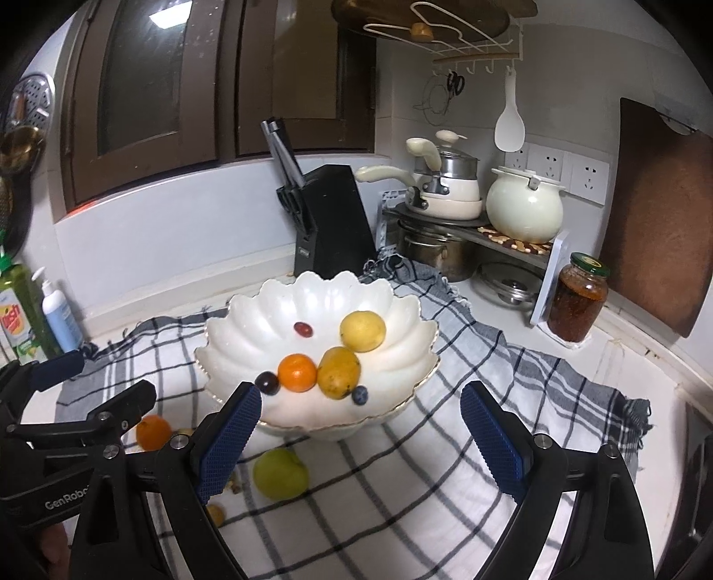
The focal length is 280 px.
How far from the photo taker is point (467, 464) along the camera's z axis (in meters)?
0.231

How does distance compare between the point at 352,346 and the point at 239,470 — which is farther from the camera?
the point at 352,346

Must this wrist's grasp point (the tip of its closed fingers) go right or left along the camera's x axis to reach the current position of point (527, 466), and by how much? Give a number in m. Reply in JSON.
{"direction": "right", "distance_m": 0.047}

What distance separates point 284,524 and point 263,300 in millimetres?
307

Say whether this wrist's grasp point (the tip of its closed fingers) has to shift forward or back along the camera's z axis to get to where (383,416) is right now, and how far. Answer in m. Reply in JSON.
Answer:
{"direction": "forward", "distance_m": 0.090}

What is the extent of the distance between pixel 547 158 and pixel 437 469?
615 mm

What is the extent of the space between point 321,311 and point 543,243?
1.429 feet

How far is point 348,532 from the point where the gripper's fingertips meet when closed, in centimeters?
16.3

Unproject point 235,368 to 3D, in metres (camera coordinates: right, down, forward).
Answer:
(-0.157, 0.077, 0.314)

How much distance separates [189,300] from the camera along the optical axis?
483mm

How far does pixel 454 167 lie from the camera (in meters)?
0.476

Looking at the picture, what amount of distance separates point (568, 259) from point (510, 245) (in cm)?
13.5

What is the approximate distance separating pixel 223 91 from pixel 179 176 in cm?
20.5

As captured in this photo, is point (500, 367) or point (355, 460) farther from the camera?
point (500, 367)

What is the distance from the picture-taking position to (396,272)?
556 mm

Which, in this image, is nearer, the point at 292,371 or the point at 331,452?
the point at 331,452

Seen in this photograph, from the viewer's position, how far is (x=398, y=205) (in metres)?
0.615

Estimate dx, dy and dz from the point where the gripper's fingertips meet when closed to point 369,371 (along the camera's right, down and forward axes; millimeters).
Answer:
(10, 46, 216)

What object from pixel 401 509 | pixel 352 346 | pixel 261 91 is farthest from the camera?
pixel 261 91

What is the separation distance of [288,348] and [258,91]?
53.5cm

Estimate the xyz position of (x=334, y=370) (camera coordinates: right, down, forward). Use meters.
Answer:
(-0.028, 0.069, 0.293)

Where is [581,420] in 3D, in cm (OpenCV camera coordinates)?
(28.7, 14.7, 24.8)

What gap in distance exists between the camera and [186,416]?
0.267 m

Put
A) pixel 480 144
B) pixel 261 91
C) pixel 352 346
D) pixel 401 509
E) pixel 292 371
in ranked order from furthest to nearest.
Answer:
pixel 480 144 → pixel 261 91 → pixel 352 346 → pixel 292 371 → pixel 401 509

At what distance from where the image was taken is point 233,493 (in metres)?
0.197

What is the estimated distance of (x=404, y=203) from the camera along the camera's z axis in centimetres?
62.3

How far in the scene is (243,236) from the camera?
0.516m
